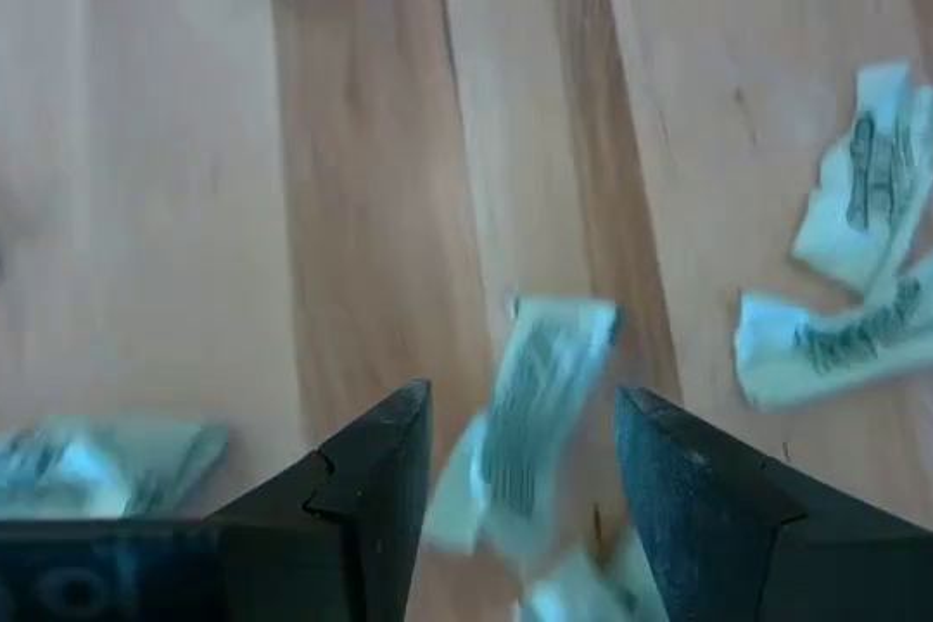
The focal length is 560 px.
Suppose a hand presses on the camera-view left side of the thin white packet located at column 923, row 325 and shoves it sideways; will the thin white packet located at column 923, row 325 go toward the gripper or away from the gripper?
away from the gripper
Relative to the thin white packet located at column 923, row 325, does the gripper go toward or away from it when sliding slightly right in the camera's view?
toward
